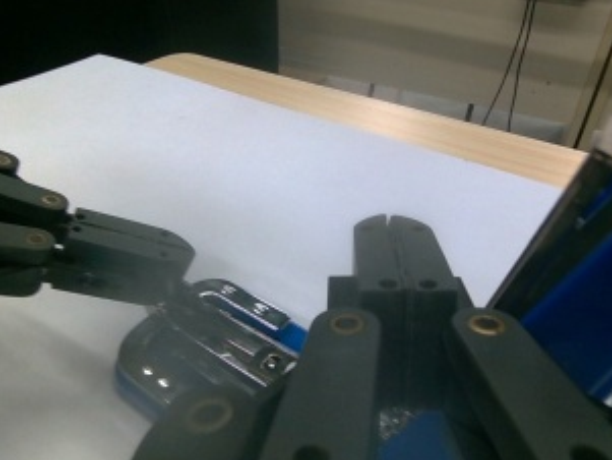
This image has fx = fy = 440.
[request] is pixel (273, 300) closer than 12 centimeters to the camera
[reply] no
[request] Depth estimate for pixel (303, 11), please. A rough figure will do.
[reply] 142 centimeters
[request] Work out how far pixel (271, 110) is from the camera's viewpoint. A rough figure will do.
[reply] 35 centimeters
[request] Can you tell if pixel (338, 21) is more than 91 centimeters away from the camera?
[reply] yes
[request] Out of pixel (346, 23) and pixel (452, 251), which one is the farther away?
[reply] pixel (346, 23)
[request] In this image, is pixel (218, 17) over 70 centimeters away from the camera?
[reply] yes
